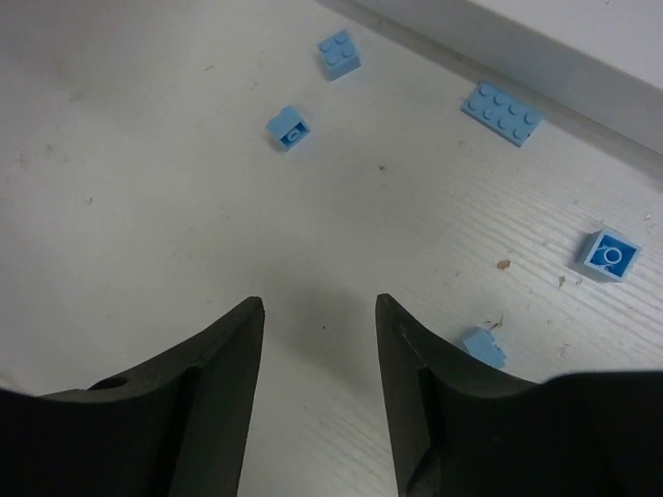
Query: Can I get the width of the blue cube seen at (288,128)? Tell me briefly.
Result: Around 15 mm across.
Query: What's the end-to-end length of the small blue brick seen at (495,109)? Tell me briefly.
Result: Maybe 31 mm.
Query: What would you say the width of the small blue brick seen at (495,109) is? Tell me briefly.
Result: I'd put it at 16 mm.
